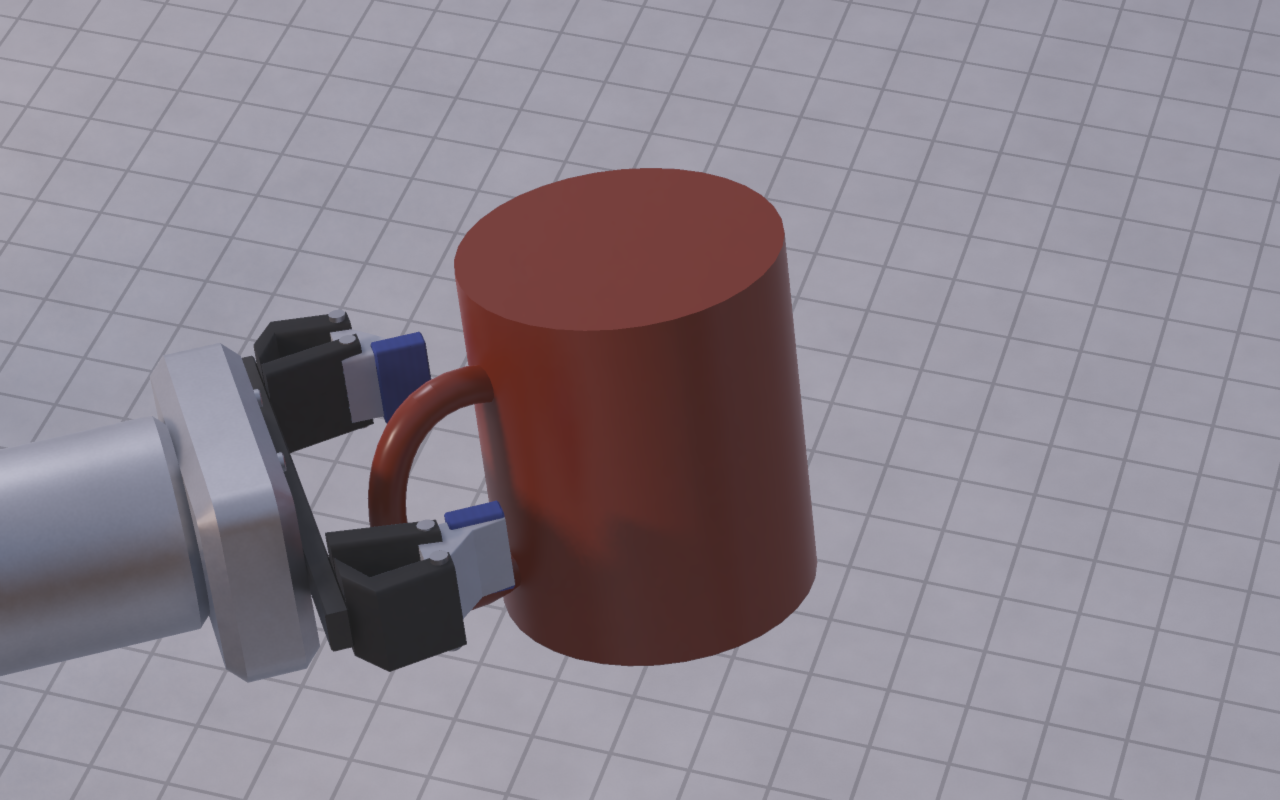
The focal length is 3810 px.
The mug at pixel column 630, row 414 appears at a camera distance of 1.0 m.
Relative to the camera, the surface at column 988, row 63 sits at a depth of 2.8 m.
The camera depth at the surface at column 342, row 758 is 2.3 m.
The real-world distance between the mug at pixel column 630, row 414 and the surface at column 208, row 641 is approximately 1.4 m.
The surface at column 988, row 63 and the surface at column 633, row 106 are 0.3 m apart.
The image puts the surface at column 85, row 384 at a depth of 2.5 m.
